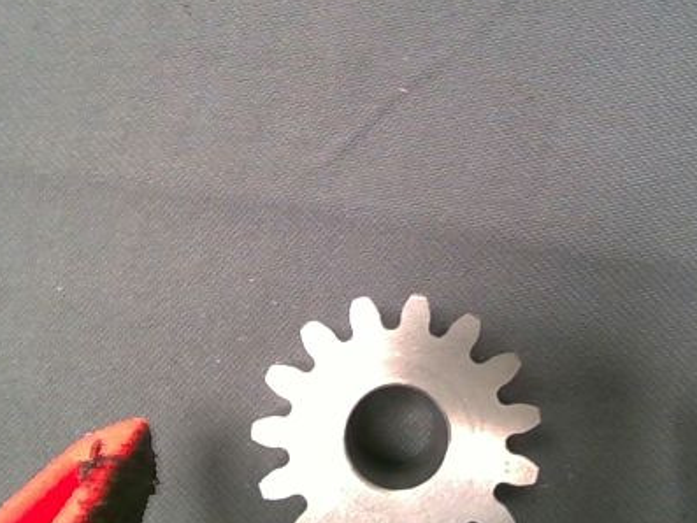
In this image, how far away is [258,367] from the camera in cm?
12.4

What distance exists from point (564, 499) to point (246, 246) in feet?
0.242

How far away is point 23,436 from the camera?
0.412 feet

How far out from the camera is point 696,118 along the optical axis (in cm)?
12.4

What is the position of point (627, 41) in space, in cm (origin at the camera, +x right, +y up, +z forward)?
(5.4, 4.2, 12.6)

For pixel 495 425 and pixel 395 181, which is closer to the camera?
pixel 495 425

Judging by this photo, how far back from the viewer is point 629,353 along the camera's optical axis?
0.396ft

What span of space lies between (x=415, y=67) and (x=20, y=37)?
3.01 inches

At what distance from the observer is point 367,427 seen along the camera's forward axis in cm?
12.2

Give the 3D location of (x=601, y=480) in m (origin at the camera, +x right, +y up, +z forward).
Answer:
(0.046, -0.039, 0.119)

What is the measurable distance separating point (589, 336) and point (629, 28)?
0.195ft

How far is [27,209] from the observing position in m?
0.129

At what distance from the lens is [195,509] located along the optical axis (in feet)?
0.402

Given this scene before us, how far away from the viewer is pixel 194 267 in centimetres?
12.6

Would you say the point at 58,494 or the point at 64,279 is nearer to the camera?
the point at 58,494

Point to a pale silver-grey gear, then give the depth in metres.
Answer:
(397, 439), 0.121 metres

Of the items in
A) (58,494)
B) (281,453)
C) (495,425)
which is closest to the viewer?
(58,494)

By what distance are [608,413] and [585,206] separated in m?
0.038
